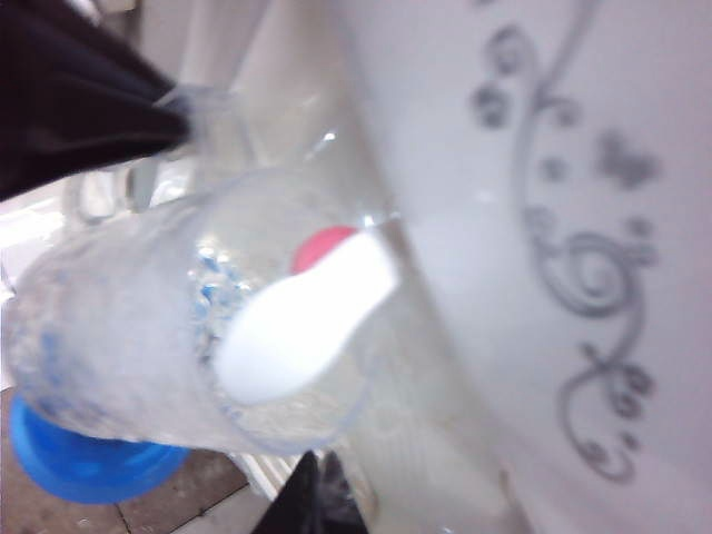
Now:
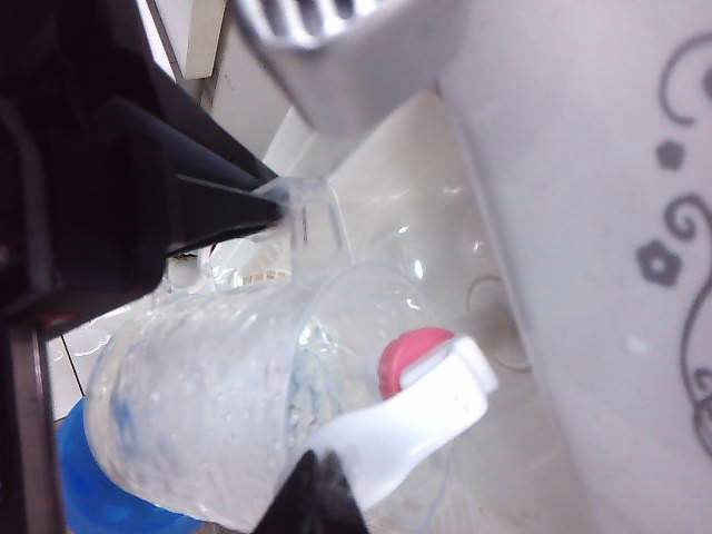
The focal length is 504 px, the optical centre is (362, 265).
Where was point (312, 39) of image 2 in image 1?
out of view
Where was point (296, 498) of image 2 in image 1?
on the gripper
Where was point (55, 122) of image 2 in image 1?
out of view
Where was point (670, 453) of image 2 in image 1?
[520, 297]
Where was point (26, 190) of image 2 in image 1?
out of view
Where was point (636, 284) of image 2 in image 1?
[476, 134]
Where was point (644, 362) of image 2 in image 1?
[491, 211]
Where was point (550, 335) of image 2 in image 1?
[420, 207]
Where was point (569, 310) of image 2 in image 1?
[431, 177]
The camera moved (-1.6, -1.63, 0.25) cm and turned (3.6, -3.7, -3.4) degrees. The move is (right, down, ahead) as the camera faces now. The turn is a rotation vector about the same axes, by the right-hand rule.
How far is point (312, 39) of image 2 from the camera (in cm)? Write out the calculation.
In image 1: out of view, so can't triangulate
Estimated depth ≈ 4.5 cm
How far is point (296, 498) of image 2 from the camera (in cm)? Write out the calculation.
In image 1: it moves with the camera, so can't triangulate
Estimated depth ≈ 8.2 cm
